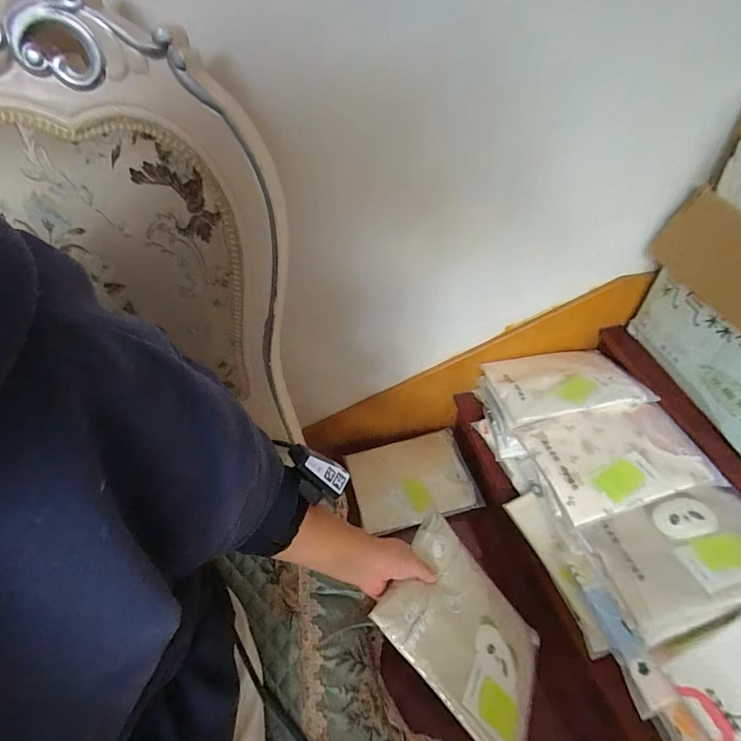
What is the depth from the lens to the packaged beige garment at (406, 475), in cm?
93.4
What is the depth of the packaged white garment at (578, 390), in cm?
76.0
